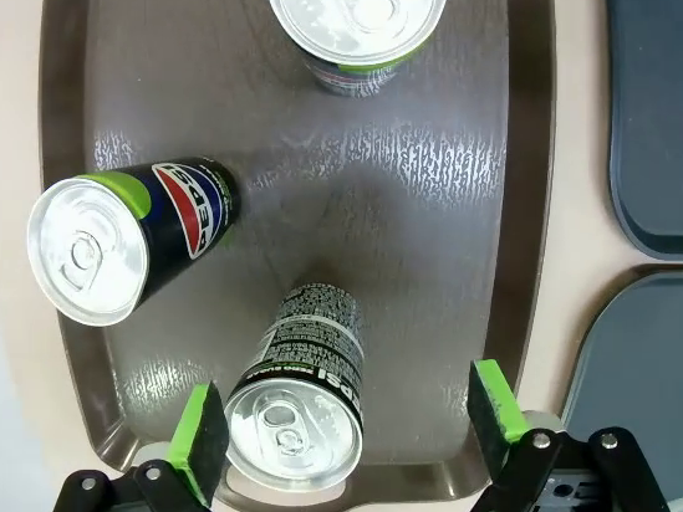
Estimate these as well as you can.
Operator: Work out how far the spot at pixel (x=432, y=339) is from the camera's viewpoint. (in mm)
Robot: 268
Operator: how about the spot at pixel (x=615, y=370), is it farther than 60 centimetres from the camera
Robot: no
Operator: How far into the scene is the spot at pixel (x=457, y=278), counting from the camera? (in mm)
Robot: 257
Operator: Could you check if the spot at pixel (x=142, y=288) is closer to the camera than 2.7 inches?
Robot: no
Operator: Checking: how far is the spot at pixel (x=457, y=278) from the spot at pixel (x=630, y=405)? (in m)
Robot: 0.187
